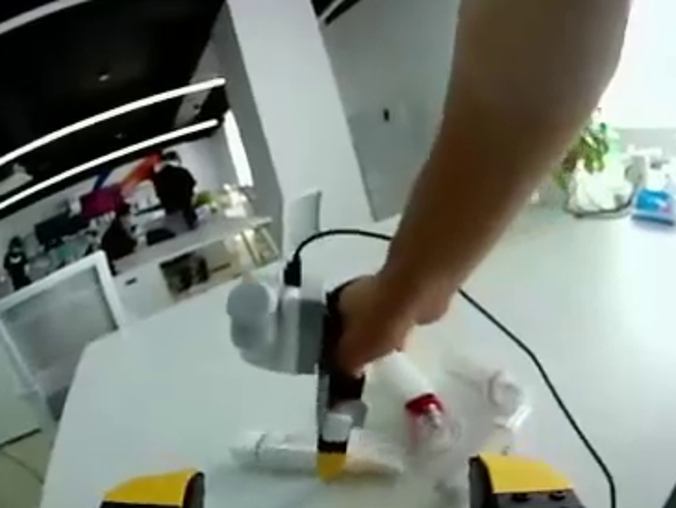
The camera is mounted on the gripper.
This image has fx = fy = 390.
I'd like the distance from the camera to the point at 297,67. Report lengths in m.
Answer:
Approximately 2.97 m
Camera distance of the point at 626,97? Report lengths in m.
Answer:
Approximately 1.77 m
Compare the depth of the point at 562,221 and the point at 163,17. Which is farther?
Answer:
The point at 163,17
